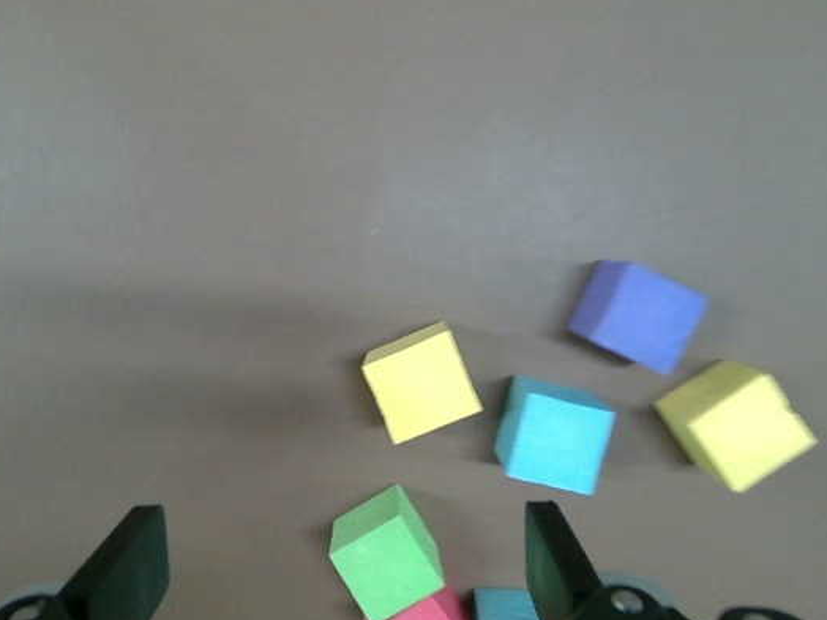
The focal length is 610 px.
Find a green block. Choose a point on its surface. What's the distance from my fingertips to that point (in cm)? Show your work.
Where the fingertips would meet: pixel (346, 510), depth ≈ 16.4 cm
Green block: pixel (387, 554), depth ≈ 41.3 cm
Forward = object depth - fingertip depth = 41.3 - 16.4 = 24.9 cm
Right of the fingertips ≈ 1.1 cm
Down from the fingertips ≈ 12.1 cm
Distance = √(forward² + right² + down²) = √(24.9² + 1.1² + 12.1²) = 27.7 cm
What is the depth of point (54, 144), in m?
0.462
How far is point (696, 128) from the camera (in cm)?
44.8
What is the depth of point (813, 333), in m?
0.455
